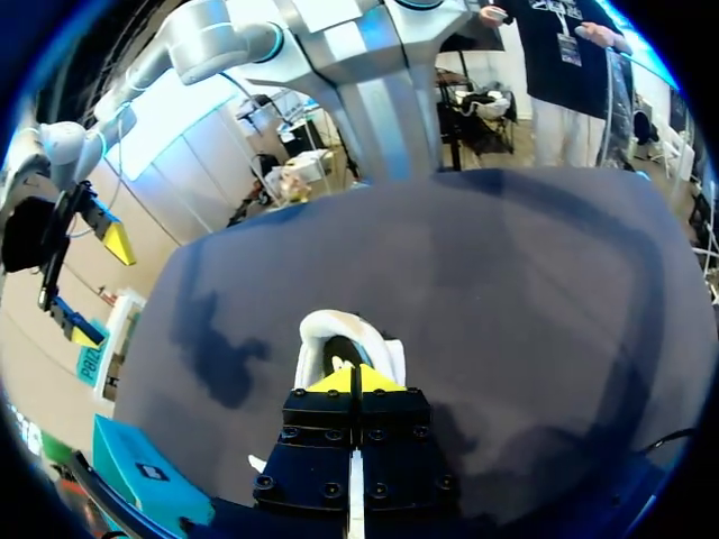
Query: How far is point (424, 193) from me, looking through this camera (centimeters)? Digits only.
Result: 41.7
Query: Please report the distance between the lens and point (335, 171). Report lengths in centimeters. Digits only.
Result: 231.1
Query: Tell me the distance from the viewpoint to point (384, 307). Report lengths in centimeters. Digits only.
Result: 30.8
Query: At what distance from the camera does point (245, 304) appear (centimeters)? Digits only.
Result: 40.5
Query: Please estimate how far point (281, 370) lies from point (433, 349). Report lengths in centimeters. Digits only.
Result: 20.4
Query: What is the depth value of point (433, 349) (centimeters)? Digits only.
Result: 25.3
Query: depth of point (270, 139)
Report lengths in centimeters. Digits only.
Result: 237.0
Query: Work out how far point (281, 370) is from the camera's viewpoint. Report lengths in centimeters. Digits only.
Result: 30.2
